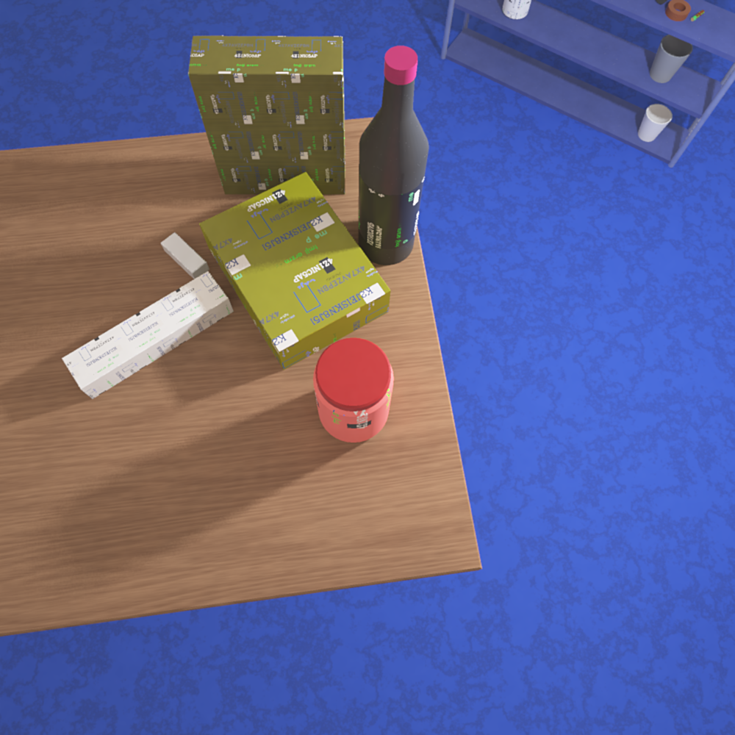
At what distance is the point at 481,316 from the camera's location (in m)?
1.76

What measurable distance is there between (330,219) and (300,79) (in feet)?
0.55

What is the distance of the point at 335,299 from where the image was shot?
75.1 centimetres

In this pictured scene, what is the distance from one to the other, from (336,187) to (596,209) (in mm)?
1299

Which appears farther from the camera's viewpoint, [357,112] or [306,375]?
[357,112]

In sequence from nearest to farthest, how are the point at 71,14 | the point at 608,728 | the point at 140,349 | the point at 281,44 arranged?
the point at 281,44, the point at 140,349, the point at 608,728, the point at 71,14

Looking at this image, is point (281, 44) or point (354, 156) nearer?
point (281, 44)

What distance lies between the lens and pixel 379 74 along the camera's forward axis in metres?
2.09

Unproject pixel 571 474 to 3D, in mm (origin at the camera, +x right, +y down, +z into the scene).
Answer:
(522, 274, 1603)

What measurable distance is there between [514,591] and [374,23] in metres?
1.89

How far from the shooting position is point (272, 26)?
85.18 inches

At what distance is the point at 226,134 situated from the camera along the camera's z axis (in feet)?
2.52

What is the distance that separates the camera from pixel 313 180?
85.0 centimetres

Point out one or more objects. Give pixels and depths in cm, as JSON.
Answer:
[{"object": "jar", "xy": [353, 389], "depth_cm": 63.7}, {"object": "box", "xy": [296, 269], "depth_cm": 76.6}]

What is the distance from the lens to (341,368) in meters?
0.65

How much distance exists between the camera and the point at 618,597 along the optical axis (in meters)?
1.49

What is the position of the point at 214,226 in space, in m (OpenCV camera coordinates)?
(-0.192, -0.177, 0.786)

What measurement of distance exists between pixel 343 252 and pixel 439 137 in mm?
1384
